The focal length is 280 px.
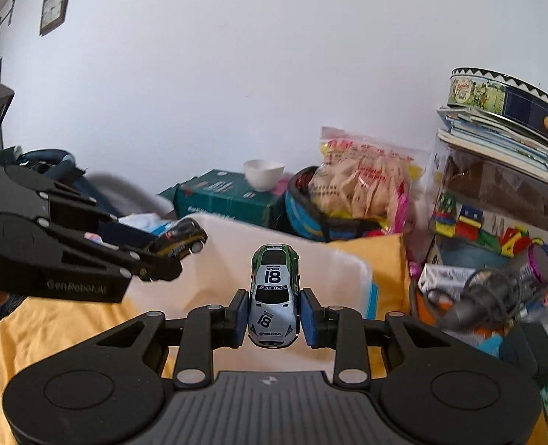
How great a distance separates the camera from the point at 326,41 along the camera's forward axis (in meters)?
0.563

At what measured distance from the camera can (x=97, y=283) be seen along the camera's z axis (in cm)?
11.0

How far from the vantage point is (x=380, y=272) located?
0.416m

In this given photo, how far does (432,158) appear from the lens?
590mm

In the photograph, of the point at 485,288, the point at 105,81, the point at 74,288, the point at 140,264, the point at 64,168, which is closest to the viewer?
the point at 74,288

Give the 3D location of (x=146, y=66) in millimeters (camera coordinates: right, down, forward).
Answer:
(-417, -517, 733)

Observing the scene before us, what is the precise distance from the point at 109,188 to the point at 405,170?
1.083m

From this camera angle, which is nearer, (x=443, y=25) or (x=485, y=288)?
(x=485, y=288)

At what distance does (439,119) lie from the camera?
21.55 inches

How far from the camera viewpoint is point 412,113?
570 millimetres

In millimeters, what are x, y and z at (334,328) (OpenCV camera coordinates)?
(22, 38, 93)

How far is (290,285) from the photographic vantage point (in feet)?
0.417

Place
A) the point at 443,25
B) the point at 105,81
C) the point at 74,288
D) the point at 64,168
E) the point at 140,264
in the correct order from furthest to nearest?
1. the point at 105,81
2. the point at 64,168
3. the point at 443,25
4. the point at 140,264
5. the point at 74,288

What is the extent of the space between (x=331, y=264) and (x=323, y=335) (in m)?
0.255

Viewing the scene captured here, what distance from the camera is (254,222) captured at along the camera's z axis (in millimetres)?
610

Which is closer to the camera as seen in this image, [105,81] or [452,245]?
[452,245]

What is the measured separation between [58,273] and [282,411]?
4.20 inches

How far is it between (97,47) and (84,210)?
1051 mm

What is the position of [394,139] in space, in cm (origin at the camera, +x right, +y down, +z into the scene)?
(29.5, -20.7, 61.4)

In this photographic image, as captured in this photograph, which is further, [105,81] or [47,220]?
[105,81]

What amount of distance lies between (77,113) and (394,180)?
1.227 meters

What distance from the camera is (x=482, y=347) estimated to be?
0.186 meters

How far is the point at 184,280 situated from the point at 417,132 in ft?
1.986
